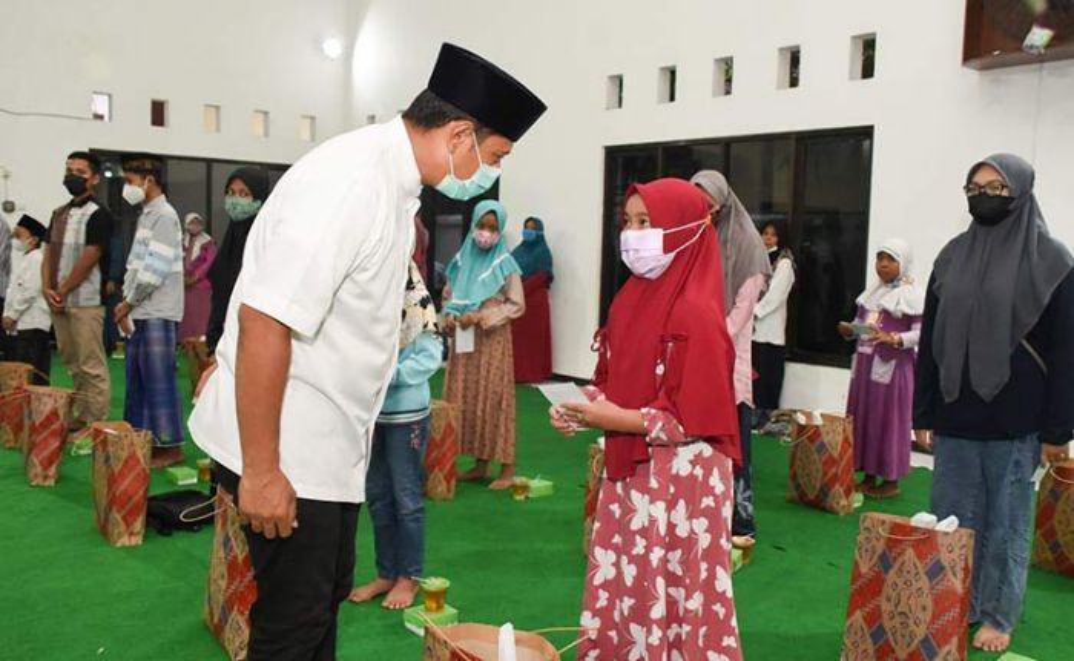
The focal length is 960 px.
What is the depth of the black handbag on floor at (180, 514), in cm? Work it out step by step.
Edges: (146, 517), (214, 506)
Actual size ≈ 28.5 cm
Size in the image = √((214 − 146)² + (517 − 506)²) = 69 px
Depth = focal length × actual size / size in the image = 960 × 28.5 / 69 = 396.5 cm
